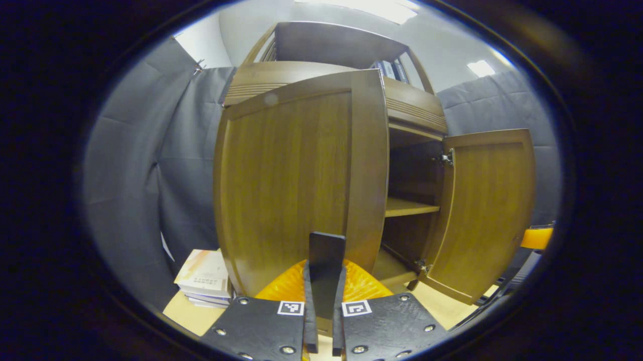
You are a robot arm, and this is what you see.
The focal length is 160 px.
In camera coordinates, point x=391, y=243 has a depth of 637 millimetres.
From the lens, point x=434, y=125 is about 338 millimetres away.
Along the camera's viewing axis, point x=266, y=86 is 270 millimetres out.
